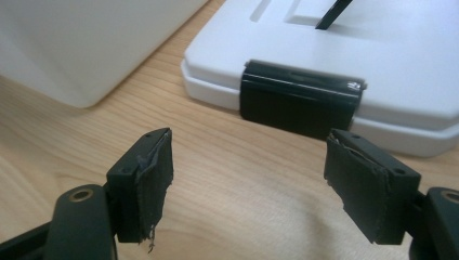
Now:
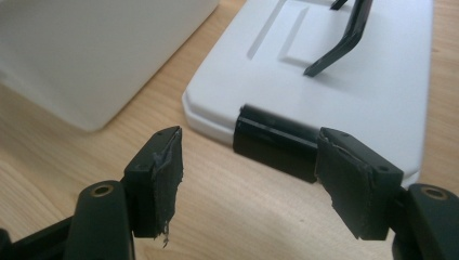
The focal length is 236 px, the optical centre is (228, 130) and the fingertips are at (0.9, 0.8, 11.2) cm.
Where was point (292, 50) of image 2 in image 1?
[300, 9]
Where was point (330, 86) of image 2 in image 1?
[347, 35]
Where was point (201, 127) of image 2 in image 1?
[203, 92]
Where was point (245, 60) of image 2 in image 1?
[248, 22]
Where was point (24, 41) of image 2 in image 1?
out of view
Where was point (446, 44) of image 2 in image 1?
out of view
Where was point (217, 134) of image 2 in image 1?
[220, 100]
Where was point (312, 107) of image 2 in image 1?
[328, 57]
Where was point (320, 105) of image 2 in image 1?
[339, 54]
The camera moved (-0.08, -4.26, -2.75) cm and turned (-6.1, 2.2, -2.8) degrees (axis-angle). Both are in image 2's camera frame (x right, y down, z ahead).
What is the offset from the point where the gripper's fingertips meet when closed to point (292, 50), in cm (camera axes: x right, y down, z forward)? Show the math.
Match in image 1: (300, 9)
Lens distortion: small
With the camera's turn undone = (300, 9) rotated by (6.1, -2.2, 2.8) degrees = (301, -19)
Parallax in y = -19 - 50 = -69 px
Pixels from centre = -19 - 130 = -149 px
Depth = (focal length · move down - pixels from centre · move ahead) / parallax = (236 · (-4.26) - (-149) · (-2.75)) / (-69) = (-1005.36 - 409.75) / (-69) = -1415.11 / (-69) = 20.5 cm
Right of the camera ≈ 5.7 cm
Down from the camera ≈ -7.1 cm
Offset = (right, down, depth) - fingertips = (5.7, -7.1, 20.5) - (0.9, 0.8, 11.2) = (4.8, -7.9, 9.3) cm
If I closed now, would that point be between the fingertips? no
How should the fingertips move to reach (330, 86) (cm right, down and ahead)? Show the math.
Match in image 1: (347, 35)
Lens distortion: small
With the camera's turn undone = (347, 35) rotated by (6.1, -2.2, 2.8) degrees = (347, 13)
Parallax in y = 13 - 86 = -73 px
Pixels from centre = 13 - 130 = -117 px
Depth = (focal length · move down - pixels from centre · move ahead) / parallax = (236 · (-4.26) - (-117) · (-2.75)) / (-73) = (-1005.36 - 321.75) / (-73) = -1327.11 / (-73) = 18.2 cm
Right of the camera = (x - centre x) · depth / focal length = (330 - 228) · 18.2 / 236 = 7.9 cm
Down from the camera = (y - centre y) · depth / focal length = (86 - 130) · 18.2 / 236 = -3.4 cm
Offset = (right, down, depth) - fingertips = (7.9, -3.4, 18.2) - (0.9, 0.8, 11.2) = (7.0, -4.2, 7.0) cm
If I closed now, would that point be between the fingertips? no
